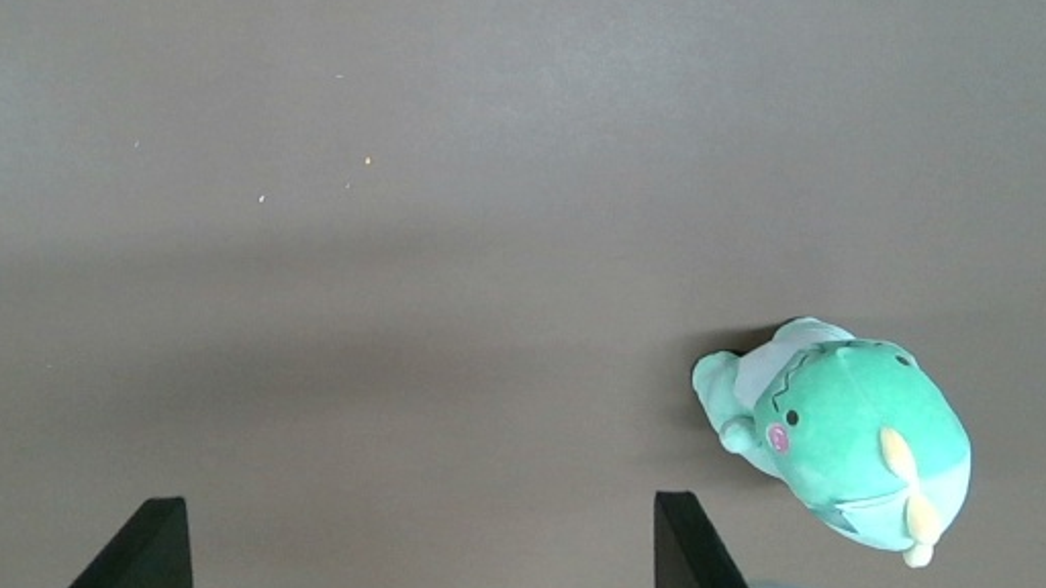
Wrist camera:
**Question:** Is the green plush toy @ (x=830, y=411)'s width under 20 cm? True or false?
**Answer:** True.

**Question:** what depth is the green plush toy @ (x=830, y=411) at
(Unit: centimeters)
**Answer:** 41.6 cm.

